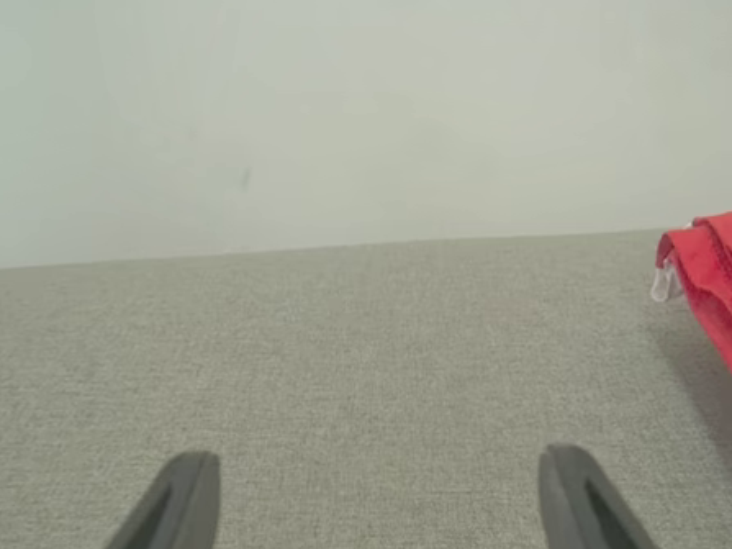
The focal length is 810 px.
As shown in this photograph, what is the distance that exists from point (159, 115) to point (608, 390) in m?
0.459

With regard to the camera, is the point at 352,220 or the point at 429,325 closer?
the point at 429,325

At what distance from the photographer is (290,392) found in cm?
32.6

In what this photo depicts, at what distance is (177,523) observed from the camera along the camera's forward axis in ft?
0.291

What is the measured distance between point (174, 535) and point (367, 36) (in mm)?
579

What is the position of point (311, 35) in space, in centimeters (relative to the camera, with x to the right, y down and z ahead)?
(-3.8, -16.8, 63.4)

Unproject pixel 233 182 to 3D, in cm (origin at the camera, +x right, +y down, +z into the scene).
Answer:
(-10.4, -6.9, 67.3)

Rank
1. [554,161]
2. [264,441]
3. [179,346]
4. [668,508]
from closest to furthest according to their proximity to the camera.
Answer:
[668,508] → [264,441] → [179,346] → [554,161]

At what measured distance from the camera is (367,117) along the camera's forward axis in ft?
2.133

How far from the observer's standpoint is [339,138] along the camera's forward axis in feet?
2.154

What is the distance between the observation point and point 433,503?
25.8 centimetres

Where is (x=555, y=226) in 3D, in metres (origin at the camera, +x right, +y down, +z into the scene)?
(0.154, -0.037, 0.667)

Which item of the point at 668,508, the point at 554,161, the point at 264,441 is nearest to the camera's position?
the point at 668,508

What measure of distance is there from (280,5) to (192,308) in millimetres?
295

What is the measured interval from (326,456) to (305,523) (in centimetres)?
3.6

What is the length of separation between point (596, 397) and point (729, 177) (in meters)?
0.415

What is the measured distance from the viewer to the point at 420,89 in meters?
0.641

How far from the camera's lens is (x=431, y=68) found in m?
0.635

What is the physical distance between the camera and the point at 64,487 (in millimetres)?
282

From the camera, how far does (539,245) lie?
1.570ft

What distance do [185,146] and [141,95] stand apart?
46 millimetres

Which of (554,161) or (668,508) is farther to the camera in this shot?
(554,161)
